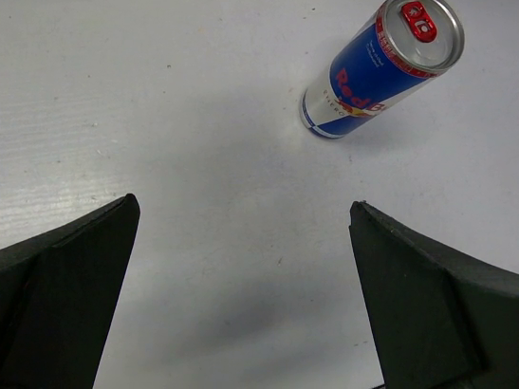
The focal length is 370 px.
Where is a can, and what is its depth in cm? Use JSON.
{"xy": [382, 66], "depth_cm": 20.9}
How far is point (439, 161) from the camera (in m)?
0.35
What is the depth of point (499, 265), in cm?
33.8
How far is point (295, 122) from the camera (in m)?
0.32
